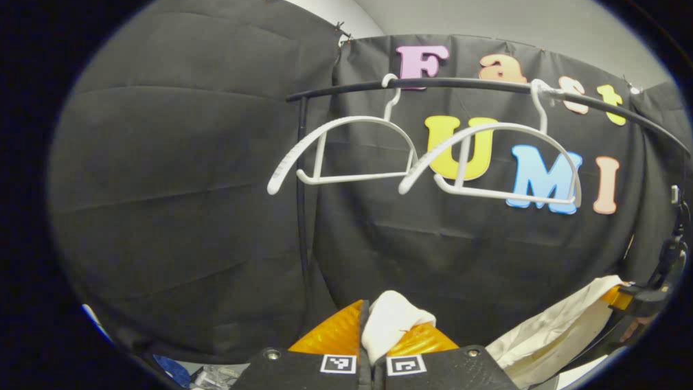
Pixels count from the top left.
Checking the black rail at x=475, y=84 against point x=356, y=81, the farther from the camera turns out to be point x=356, y=81.
Seen from the camera, point x=417, y=139 lies at a depth of 94.7 cm.
From the viewpoint of this photo, point x=404, y=30 is 215.2 cm away.
